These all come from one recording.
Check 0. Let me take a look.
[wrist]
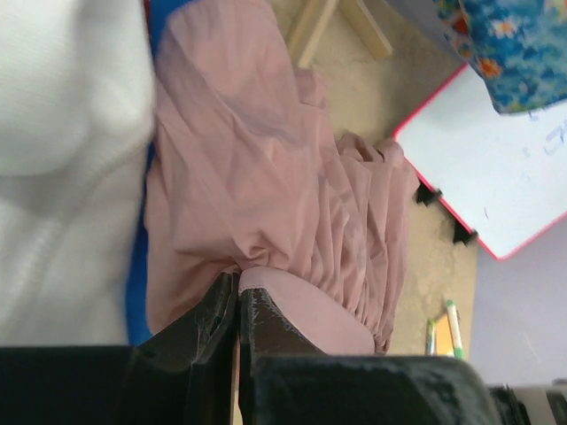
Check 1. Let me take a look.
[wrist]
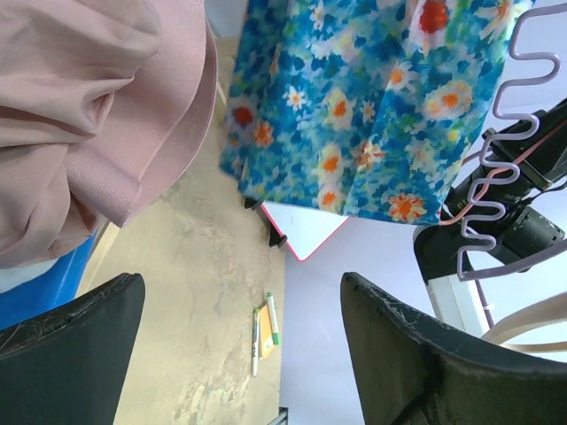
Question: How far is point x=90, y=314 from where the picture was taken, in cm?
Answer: 9.6

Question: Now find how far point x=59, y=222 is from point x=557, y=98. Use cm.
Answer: 106.9

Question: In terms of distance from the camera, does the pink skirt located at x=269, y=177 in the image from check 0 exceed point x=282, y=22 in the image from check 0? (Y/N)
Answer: N

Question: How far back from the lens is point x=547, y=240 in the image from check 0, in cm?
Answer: 74.5

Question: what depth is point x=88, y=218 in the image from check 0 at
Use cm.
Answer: 14.9

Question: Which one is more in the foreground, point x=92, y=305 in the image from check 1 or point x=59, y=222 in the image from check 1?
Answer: point x=92, y=305 in the image from check 1

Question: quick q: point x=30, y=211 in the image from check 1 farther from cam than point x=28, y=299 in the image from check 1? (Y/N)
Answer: N

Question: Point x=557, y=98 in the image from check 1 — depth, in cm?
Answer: 89.6

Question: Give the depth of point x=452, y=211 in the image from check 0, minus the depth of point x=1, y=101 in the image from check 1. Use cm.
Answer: 53.2

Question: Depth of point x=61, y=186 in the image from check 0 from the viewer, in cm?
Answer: 13.9

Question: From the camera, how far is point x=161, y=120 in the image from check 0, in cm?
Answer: 16.0

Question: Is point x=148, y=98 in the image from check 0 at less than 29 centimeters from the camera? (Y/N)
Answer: Y

